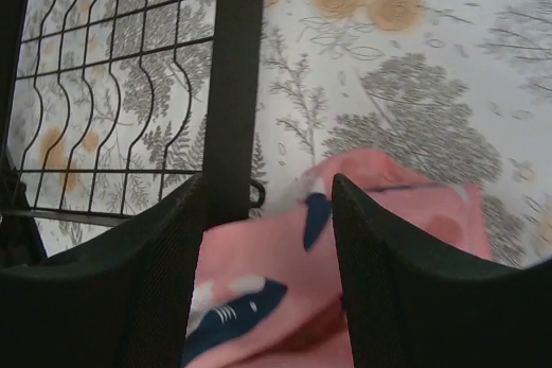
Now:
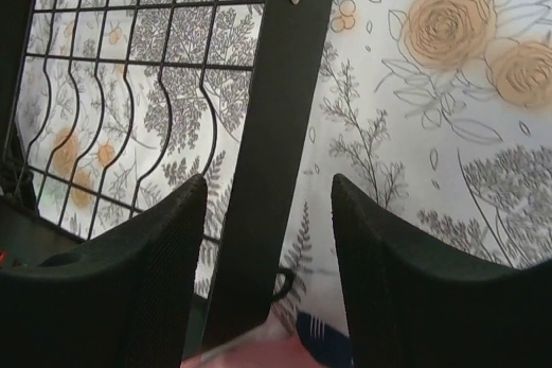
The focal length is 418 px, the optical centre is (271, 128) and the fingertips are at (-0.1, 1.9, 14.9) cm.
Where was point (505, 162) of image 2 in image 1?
[387, 68]
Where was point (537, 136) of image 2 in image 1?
[403, 47]
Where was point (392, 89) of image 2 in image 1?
[309, 38]
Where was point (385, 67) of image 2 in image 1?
[302, 24]
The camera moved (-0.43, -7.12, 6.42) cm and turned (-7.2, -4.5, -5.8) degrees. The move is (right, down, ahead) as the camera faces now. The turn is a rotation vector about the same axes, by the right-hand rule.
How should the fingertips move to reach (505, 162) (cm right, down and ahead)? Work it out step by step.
Same point in image 1: (387, 68)
Lens distortion: small
Corrected for the turn = (387, 68) rotated by (7.2, 4.5, 5.8) degrees = (435, 25)
Shift in y = 25 - 162 = -137 px
Pixels from centre = 25 - 128 = -103 px
Depth = (focal length * move down - pixels from centre * move ahead) / shift = (418 * (-7.12) - (-103) * 6.42) / (-137) = (-2976.16 - (-661.26)) / (-137) = -2314.9 / (-137) = 16.9 cm
Right of the camera = (x - centre x) * depth / focal length = (505 - 271) * 16.9 / 418 = 9.5 cm
Down from the camera = (y - centre y) * depth / focal length = (162 - 128) * 16.9 / 418 = 1.4 cm
From the fingertips = (right, down, depth) - fingertips = (9.5, 1.4, 16.9) - (-0.1, 1.9, 14.9) = (9.6, -0.5, 2.0) cm
Between the fingers? no
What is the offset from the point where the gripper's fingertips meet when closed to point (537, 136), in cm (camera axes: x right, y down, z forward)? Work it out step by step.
Same point in image 1: (403, 47)
Lens distortion: small
Corrected for the turn = (403, 47) rotated by (7.2, 4.5, 5.8) degrees = (456, 4)
Shift in y = 4 - 136 = -132 px
Pixels from centre = 4 - 128 = -124 px
Depth = (focal length * move down - pixels from centre * move ahead) / shift = (418 * (-7.12) - (-124) * 6.42) / (-132) = (-2976.16 - (-796.08)) / (-132) = -2180.08 / (-132) = 16.5 cm
Right of the camera ~ 10.7 cm
Down from the camera ~ 0.3 cm
From the fingertips = (right, down, depth) - fingertips = (10.7, 0.3, 16.5) - (-0.1, 1.9, 14.9) = (10.8, -1.6, 1.6) cm
Between the fingers? no
